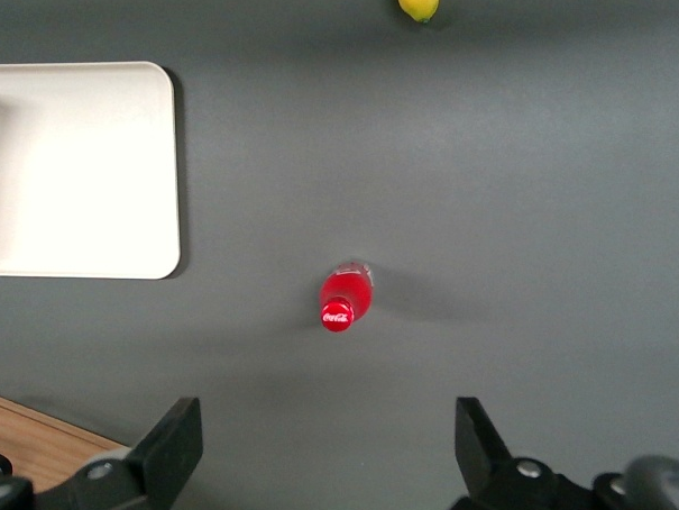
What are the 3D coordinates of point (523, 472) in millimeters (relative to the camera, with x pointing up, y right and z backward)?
(-47, 39, -91)

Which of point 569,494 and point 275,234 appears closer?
point 569,494

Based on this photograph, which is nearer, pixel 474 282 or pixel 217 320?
pixel 474 282

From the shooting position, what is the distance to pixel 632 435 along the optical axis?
0.52 metres

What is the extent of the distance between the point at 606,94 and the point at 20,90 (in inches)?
28.28

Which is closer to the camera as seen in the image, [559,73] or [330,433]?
[559,73]

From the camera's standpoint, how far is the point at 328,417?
1.832ft

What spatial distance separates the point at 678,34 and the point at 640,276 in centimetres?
27.9

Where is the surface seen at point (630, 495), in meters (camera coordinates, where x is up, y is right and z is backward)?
(-0.048, 0.057, -0.083)

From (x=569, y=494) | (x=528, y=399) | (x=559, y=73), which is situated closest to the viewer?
(x=569, y=494)

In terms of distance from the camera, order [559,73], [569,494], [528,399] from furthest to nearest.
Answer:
[528,399]
[559,73]
[569,494]

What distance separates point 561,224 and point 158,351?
1.749ft

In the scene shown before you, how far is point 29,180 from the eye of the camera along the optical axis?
565 mm

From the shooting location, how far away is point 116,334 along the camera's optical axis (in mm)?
575

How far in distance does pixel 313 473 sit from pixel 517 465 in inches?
21.14

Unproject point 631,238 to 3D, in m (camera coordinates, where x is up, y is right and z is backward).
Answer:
(0.019, 0.349, -0.504)

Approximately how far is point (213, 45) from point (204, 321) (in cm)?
34.3

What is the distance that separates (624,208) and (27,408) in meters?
0.82

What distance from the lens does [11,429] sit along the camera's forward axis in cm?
57.3

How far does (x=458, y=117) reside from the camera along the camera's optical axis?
510mm

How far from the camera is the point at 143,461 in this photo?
10.7cm

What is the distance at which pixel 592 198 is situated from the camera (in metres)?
0.50

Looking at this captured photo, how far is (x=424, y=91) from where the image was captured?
1.674ft
